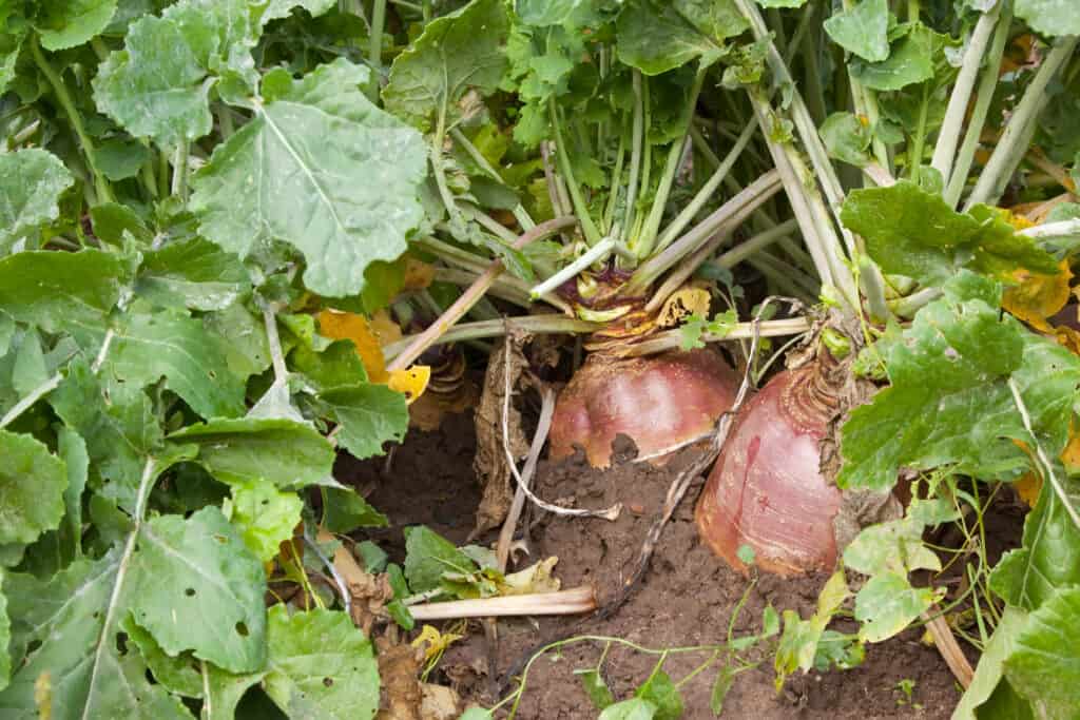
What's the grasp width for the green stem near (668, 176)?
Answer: 0.9 centimetres
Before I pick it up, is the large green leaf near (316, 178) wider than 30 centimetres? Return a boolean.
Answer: False
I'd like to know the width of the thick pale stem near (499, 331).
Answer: 1.0 centimetres
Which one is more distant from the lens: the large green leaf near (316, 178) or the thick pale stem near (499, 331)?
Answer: The thick pale stem
